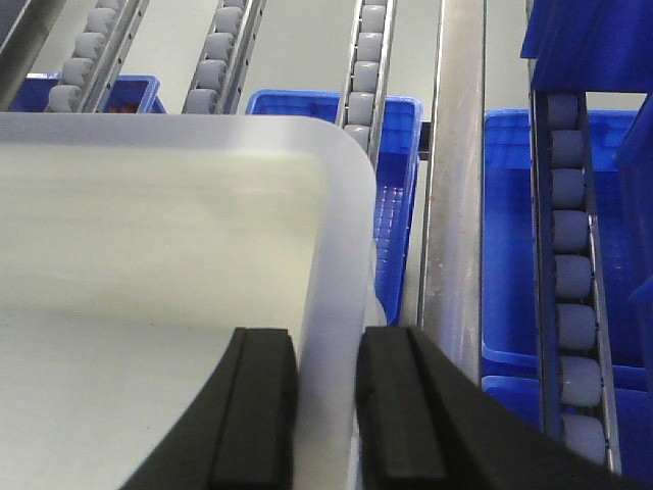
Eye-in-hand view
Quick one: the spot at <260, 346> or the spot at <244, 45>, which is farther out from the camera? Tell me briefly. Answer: The spot at <244, 45> is deeper.
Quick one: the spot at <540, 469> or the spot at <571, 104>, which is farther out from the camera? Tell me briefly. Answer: The spot at <571, 104> is deeper.
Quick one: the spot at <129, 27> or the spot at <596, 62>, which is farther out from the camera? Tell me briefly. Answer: The spot at <129, 27> is deeper.
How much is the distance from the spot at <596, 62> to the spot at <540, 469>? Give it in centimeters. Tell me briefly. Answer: Close to 42.3 cm.
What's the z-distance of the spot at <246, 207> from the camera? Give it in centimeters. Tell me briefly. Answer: Depth: 19.2 cm.
